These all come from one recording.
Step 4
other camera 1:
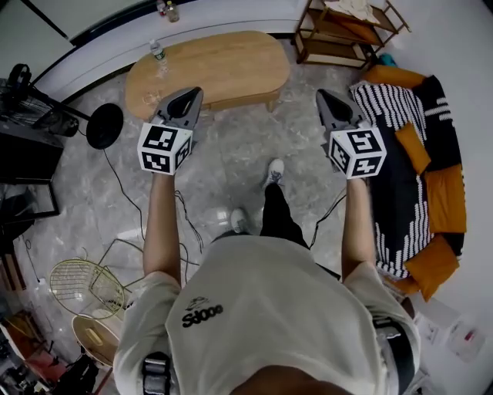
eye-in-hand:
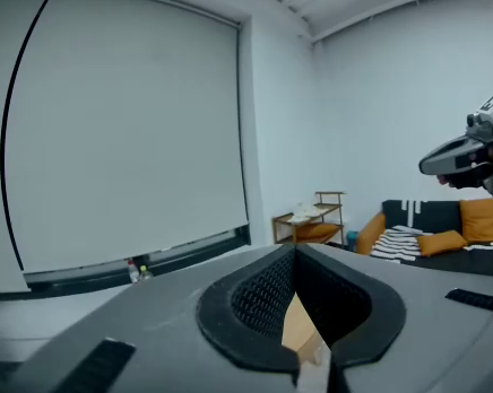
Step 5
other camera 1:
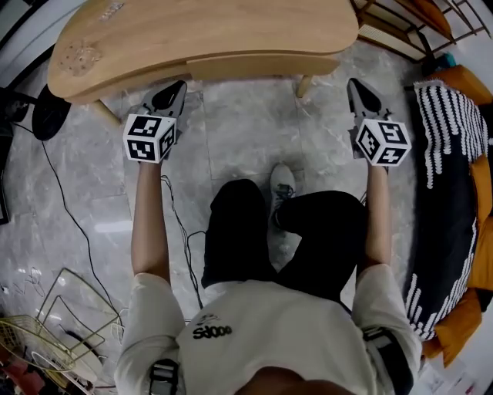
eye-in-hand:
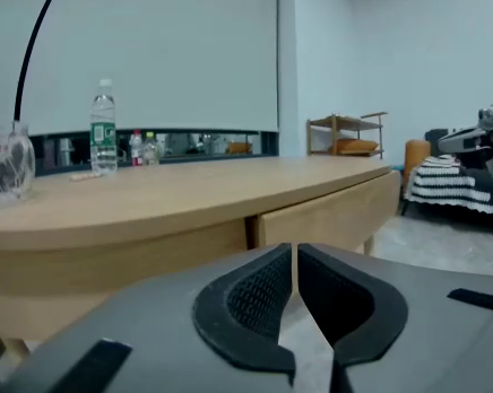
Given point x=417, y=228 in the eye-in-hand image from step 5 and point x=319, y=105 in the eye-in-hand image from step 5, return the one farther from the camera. Point x=319, y=105 in the eye-in-hand image from step 5.
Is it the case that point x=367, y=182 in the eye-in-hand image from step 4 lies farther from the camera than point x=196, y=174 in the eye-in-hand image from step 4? Yes.
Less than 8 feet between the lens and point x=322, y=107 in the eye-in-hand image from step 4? Yes.
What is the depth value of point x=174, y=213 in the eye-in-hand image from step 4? About 4.0 feet.
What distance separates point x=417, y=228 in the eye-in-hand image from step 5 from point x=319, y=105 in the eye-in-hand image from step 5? About 3.6 feet.
